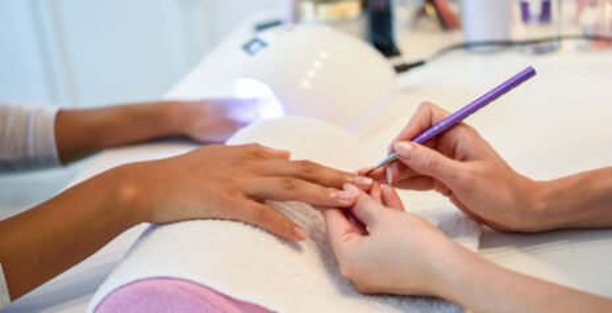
From where the picture was taken, the white nail lamp is about one hundred seven centimetres away.
Pixel column 137, row 182 is at a depth of eighty-three centimetres.
The picture puts the purple nail brush at a depth of eighty-two centimetres.
Looking through the camera, pixel column 557, row 34 is about one hundred thirty centimetres away.
The range from the camera to pixel column 598, row 249 is seventy-eight centimetres.
The white nail lamp at column 313, row 74 and the purple nail brush at column 463, row 112 are twenty-nine centimetres apart.
The actual distance between pixel column 598, row 249 and pixel column 145, row 116 is close to fifty-three centimetres.
